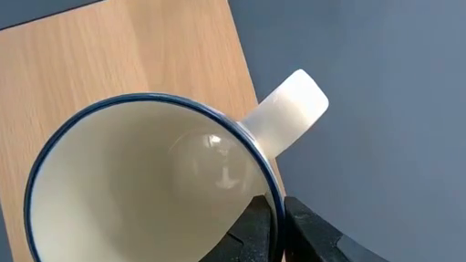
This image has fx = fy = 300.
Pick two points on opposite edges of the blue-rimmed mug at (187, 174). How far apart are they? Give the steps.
True size ≈ 7.6 cm
Opposite edges: (30, 174), (274, 174)
Apparent size = 274 - 30 = 244 px
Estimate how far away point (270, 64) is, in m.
0.252
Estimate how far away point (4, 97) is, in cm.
20.7
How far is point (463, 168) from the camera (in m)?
0.246
